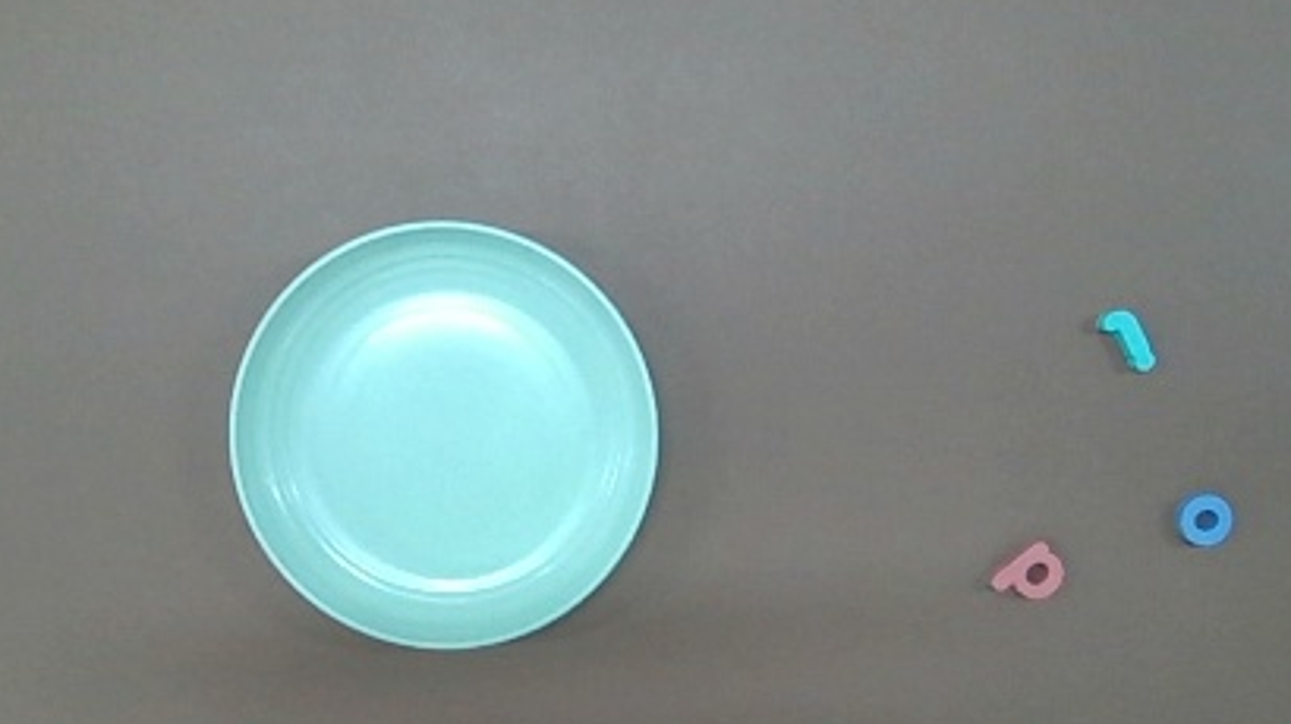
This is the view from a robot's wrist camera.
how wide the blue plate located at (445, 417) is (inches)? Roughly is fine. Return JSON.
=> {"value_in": 8}
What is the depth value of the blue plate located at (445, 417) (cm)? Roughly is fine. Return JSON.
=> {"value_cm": 58}
